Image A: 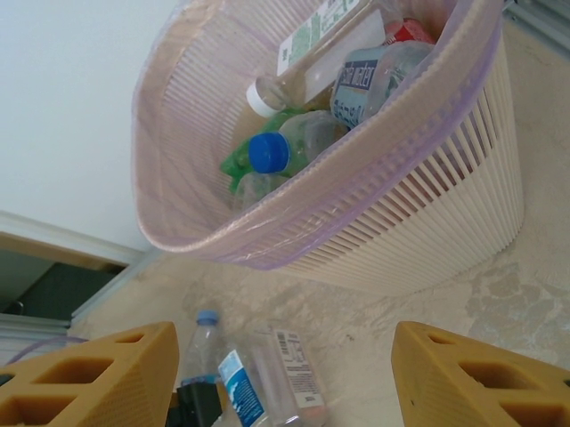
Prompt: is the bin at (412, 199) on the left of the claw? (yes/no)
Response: No

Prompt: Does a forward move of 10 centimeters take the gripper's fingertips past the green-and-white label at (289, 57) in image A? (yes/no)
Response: No

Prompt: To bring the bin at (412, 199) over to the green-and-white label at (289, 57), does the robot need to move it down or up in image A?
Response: up

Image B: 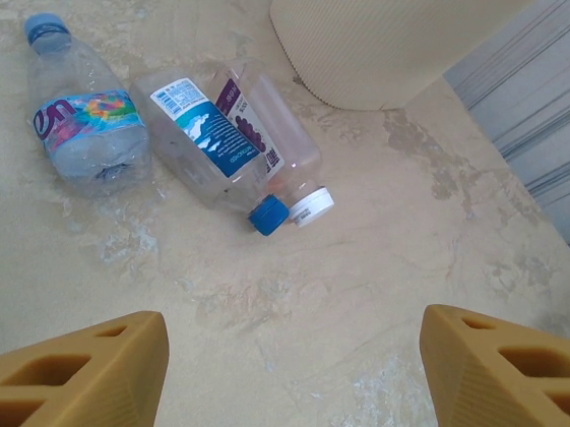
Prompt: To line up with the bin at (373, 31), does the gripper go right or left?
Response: right

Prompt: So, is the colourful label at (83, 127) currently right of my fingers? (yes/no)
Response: No

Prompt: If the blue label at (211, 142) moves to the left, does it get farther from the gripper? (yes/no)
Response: Yes

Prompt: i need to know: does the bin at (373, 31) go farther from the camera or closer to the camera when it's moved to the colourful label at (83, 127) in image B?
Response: closer

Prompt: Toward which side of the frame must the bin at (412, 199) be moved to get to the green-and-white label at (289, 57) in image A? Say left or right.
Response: left

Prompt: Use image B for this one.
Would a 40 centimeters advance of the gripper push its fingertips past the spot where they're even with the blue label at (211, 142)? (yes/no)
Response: Yes

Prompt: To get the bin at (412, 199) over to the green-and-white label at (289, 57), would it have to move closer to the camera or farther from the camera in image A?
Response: farther

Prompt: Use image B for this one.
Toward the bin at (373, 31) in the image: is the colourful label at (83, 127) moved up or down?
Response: up

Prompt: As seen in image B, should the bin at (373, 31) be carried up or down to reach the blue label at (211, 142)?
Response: down

